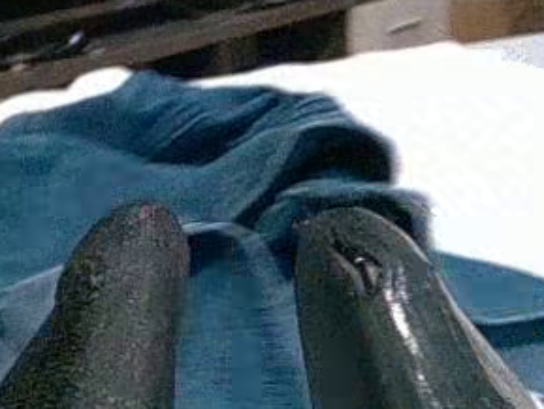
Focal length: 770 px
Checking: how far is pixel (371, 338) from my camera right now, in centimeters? 7.2 centimeters
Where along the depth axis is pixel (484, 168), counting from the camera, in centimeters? 46.6 centimeters
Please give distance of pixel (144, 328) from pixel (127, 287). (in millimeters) 6 millimeters
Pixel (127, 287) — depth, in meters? 0.075 meters
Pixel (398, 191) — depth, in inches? 9.8 inches
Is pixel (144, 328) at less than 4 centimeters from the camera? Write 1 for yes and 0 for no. 0
